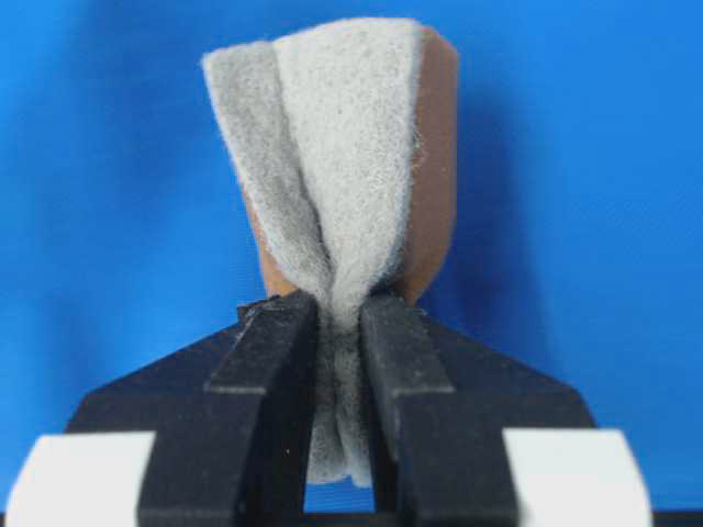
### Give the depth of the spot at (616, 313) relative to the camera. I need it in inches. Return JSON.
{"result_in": 6.9}

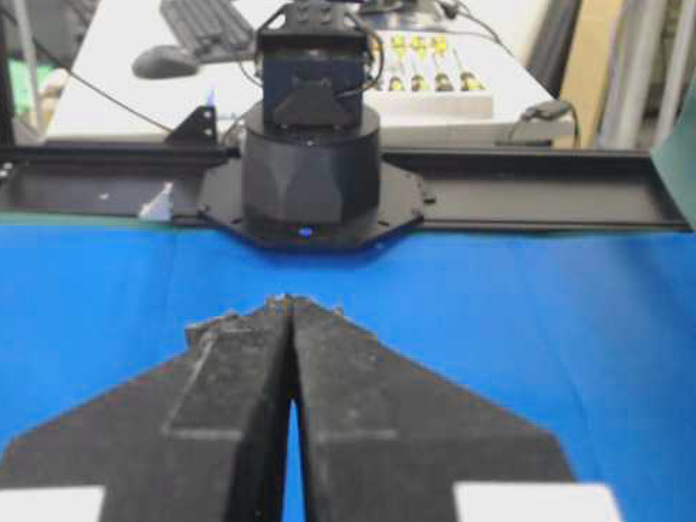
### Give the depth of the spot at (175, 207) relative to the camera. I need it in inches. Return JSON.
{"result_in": 33.0}

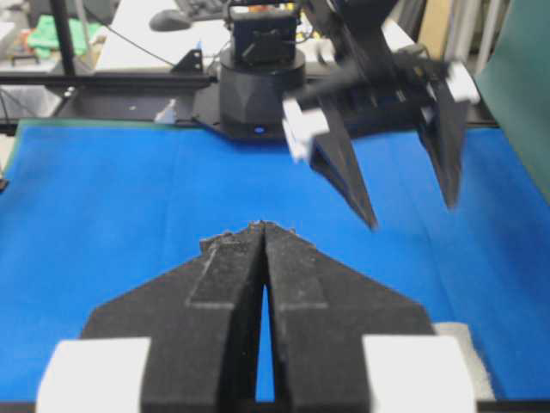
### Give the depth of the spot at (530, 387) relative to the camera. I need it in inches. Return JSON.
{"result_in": 17.8}

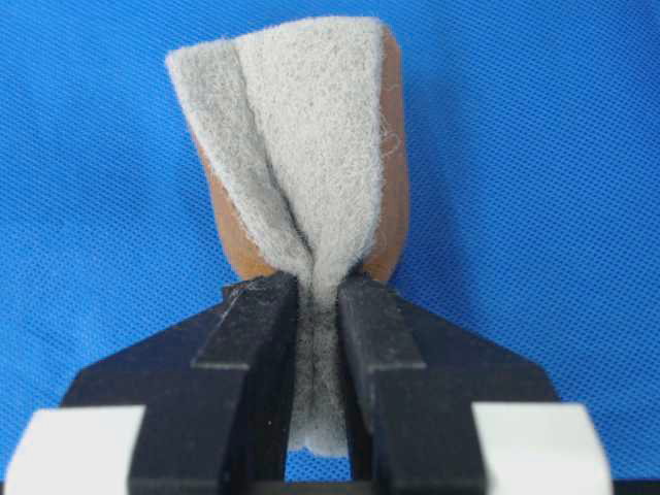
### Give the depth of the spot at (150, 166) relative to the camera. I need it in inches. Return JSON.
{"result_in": 7.3}

